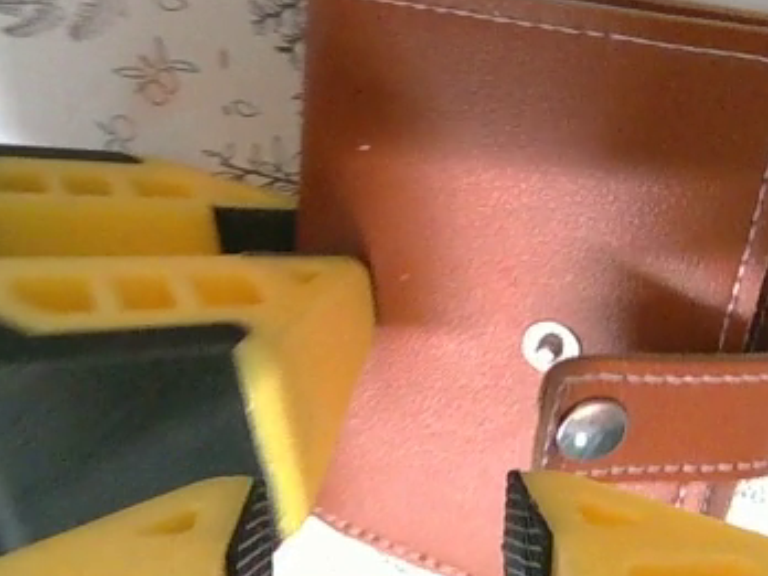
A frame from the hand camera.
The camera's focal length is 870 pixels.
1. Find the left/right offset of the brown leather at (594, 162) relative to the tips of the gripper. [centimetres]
2.8 cm right.
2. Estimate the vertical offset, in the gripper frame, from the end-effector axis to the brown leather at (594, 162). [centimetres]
2.5 cm up.
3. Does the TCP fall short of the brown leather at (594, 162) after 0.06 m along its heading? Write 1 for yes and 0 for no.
0
